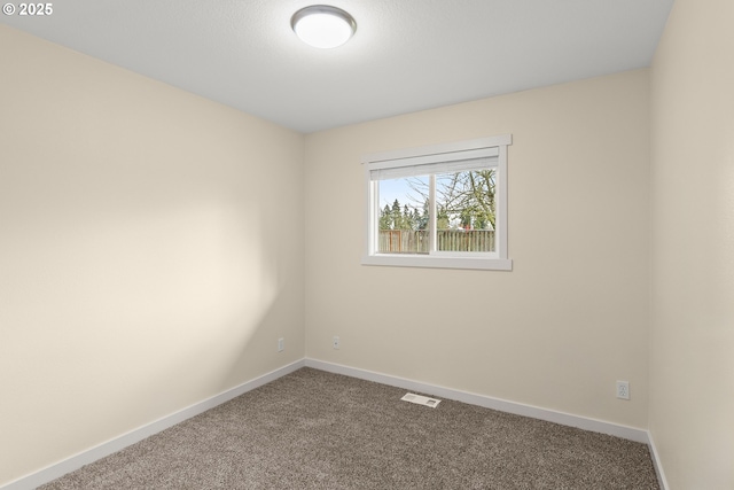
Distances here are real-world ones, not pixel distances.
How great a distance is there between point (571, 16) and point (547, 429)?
257 centimetres

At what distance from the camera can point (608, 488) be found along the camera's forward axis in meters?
2.05

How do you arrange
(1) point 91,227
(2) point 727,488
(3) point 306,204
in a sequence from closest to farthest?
(2) point 727,488 → (1) point 91,227 → (3) point 306,204

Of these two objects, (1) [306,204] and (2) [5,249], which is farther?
(1) [306,204]

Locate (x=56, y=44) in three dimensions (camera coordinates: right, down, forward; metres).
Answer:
(-1.77, -1.14, 2.17)

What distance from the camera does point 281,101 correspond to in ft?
10.2

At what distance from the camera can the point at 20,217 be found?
2.03m

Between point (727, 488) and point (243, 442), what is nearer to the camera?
point (727, 488)

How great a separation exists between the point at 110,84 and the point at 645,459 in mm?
4034

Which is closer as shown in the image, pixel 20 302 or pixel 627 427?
pixel 20 302

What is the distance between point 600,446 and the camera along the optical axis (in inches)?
96.0

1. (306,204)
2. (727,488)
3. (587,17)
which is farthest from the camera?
(306,204)

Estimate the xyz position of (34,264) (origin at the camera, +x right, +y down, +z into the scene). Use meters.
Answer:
(-1.82, 0.11, 2.09)

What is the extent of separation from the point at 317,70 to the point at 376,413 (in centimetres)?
253

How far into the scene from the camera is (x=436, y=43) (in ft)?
7.18

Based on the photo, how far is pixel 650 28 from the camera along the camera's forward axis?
2.02 m

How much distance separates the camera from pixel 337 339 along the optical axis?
3855 mm

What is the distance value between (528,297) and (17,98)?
340 centimetres

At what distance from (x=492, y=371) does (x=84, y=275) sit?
9.59 ft

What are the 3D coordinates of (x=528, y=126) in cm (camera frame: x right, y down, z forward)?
(121, -89, 287)

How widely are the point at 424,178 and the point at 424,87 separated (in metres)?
0.88

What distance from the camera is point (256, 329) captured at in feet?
11.5

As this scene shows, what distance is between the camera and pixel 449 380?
324 cm
